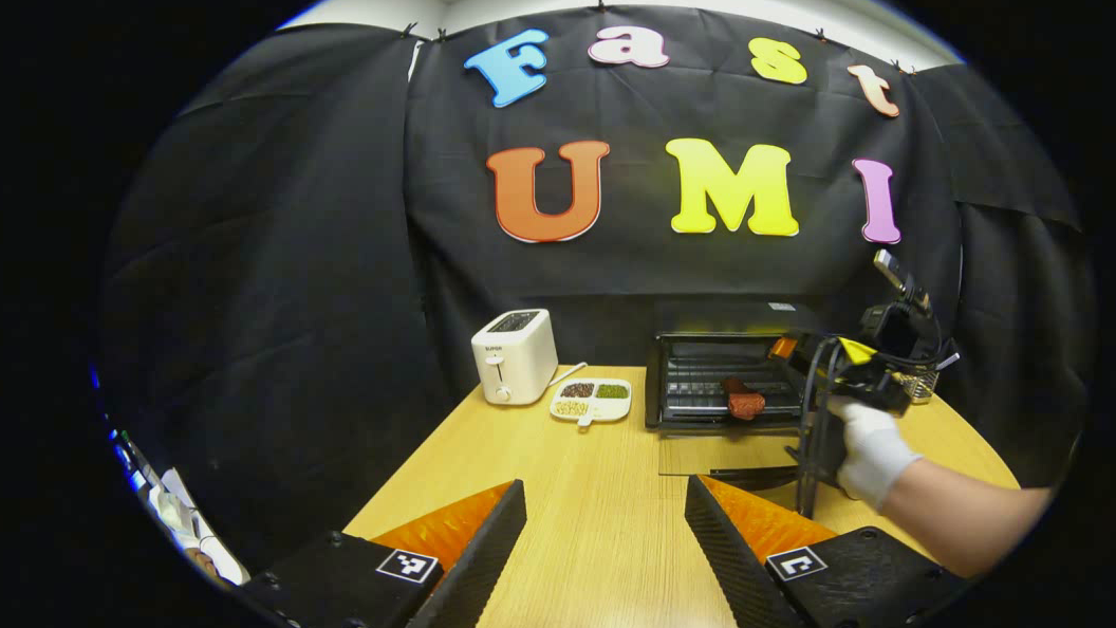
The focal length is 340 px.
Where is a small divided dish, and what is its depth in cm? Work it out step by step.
Location: (591, 399)
Opposite edges: (551, 402), (630, 402)
Span in pixels = 630 - 551 = 79 px
Actual span: about 15.4 cm
Distance = focal length * actual span / span in pixels = 340 * 15.4 / 79 = 66.3 cm
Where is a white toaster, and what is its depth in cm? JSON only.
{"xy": [515, 340], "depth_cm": 58.4}
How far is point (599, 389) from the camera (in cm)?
67.7
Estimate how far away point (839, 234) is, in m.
0.68
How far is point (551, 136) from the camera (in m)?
0.66
